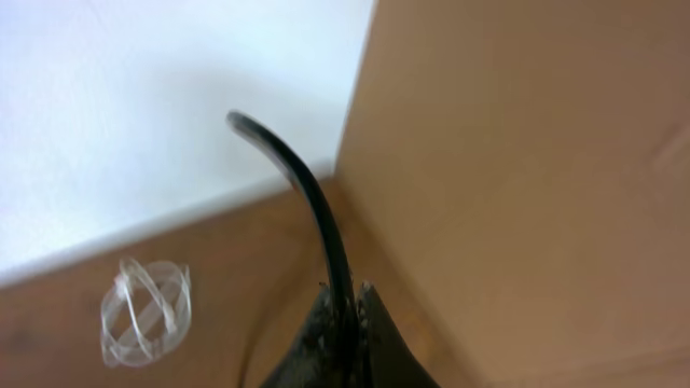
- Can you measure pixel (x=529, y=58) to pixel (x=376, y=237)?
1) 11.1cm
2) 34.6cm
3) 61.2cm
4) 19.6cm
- 2)
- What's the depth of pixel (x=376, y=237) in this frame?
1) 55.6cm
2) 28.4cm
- 1)
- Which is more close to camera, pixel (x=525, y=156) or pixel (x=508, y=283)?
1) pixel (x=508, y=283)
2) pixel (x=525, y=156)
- 2)
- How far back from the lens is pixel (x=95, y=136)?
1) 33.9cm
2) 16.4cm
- 1)
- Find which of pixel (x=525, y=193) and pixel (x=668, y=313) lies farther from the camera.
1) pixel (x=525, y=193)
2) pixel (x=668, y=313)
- 1)
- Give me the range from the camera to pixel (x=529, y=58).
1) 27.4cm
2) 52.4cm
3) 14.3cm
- 1)
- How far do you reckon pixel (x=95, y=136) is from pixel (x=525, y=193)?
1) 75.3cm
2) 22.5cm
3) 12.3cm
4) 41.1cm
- 4)
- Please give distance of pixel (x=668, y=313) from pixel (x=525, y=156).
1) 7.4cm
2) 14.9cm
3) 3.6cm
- 2)
